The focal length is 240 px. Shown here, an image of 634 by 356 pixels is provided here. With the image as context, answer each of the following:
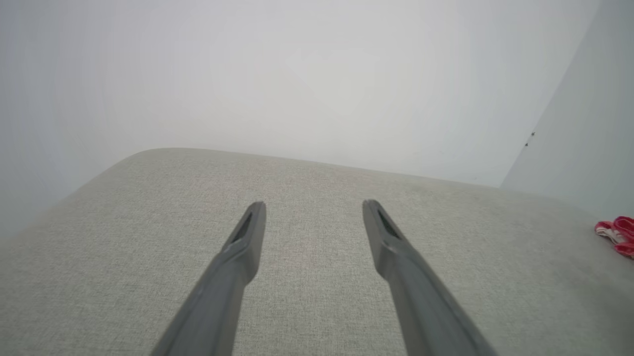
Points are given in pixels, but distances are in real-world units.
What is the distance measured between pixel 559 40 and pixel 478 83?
0.232 m

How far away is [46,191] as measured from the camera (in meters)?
0.726

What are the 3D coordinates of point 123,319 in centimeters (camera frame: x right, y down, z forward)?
(-16.1, 12.7, 19.7)

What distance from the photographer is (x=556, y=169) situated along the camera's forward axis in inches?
30.10

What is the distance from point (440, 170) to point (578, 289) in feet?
1.637

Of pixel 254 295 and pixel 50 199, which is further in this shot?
pixel 50 199

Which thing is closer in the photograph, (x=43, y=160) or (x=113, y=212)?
(x=113, y=212)

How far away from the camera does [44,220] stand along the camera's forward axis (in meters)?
0.288

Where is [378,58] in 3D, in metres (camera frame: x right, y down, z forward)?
(0.156, -0.277, 0.609)

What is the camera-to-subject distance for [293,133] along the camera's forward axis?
27.17 inches

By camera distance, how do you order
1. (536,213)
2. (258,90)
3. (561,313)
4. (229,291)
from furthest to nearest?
(258,90)
(536,213)
(561,313)
(229,291)

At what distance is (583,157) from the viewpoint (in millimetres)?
698

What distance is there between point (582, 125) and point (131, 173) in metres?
1.143

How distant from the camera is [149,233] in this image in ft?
0.928

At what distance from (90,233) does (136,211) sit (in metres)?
0.053

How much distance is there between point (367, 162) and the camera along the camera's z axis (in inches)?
29.20

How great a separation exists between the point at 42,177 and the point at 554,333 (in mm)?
1187

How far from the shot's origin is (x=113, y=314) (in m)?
0.200

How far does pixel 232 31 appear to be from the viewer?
1.841 feet

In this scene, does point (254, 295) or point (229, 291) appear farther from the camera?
point (254, 295)

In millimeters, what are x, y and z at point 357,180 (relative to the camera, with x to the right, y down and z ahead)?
(79, 21, 468)

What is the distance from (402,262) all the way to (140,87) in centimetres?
75.4

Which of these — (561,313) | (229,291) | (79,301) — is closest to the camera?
(229,291)
